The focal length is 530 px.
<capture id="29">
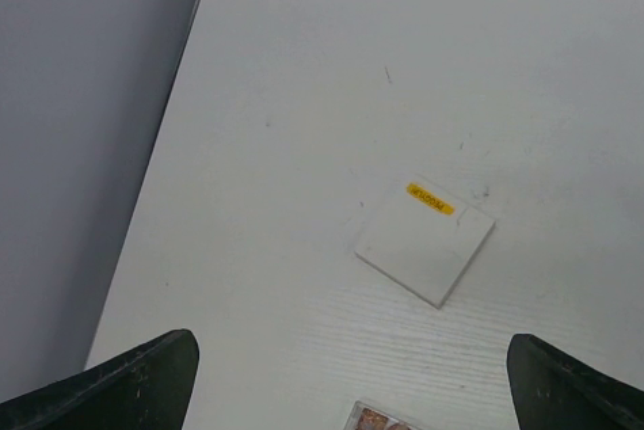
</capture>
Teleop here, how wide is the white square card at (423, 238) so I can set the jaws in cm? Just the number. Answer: 8.1
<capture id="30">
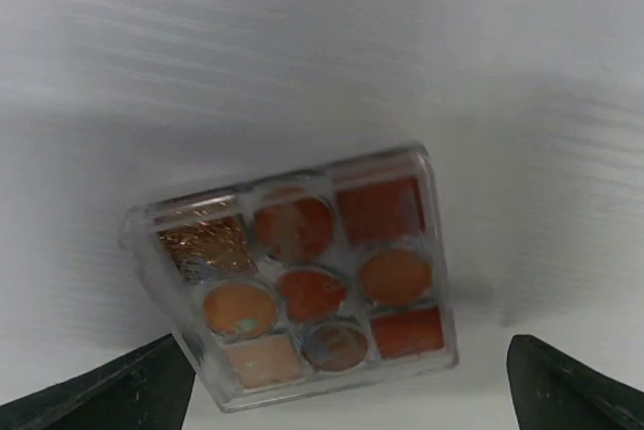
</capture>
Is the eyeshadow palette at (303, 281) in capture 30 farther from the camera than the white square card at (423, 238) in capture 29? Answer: nope
